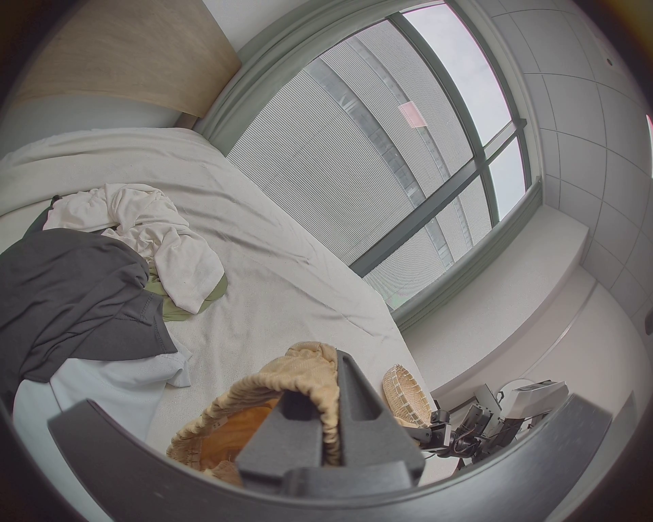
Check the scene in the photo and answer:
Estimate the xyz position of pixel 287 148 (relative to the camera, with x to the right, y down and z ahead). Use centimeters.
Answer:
(-23.9, -72.2, 99.1)

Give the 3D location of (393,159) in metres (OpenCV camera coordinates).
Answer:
(0.501, -0.749, 1.132)

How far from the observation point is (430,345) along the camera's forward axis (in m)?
1.593

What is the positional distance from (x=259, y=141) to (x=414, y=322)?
2147 mm

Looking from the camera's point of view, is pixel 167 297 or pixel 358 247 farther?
pixel 358 247

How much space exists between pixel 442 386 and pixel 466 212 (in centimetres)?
170.1

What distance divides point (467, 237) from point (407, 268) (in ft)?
2.443

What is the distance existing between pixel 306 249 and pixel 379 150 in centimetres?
89.1

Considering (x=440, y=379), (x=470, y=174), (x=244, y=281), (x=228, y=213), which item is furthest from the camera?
(x=440, y=379)

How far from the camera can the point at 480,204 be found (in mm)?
1313

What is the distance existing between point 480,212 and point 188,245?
213.6 cm

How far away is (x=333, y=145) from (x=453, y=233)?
1.327m

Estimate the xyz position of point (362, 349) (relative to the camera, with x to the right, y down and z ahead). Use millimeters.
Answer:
(141, 336, 615)

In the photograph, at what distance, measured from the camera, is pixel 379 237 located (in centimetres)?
146.7

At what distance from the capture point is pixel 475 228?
143.3cm

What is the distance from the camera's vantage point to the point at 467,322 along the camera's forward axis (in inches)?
57.25

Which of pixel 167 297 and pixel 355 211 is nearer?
pixel 167 297

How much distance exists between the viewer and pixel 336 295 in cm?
78.4

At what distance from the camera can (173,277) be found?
0.753ft

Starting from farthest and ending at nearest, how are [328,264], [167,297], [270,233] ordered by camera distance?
[328,264], [270,233], [167,297]

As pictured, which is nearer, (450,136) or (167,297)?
(167,297)

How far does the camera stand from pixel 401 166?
3.835ft

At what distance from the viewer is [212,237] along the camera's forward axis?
398 millimetres
